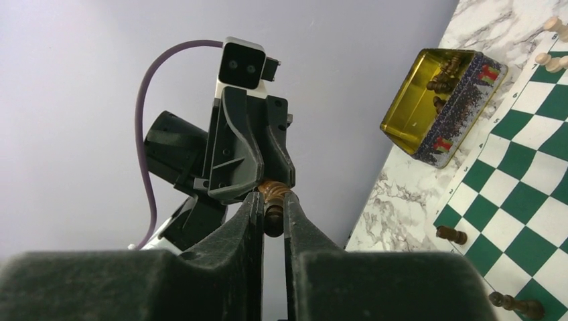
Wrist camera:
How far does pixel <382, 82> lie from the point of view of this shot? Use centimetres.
~65.3 centimetres
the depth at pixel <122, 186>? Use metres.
~0.661 metres
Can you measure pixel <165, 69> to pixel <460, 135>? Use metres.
~0.564 metres
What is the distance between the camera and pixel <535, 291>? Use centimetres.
~27.0 centimetres
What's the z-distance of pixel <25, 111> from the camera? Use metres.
~0.610 metres
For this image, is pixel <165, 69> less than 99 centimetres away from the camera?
yes
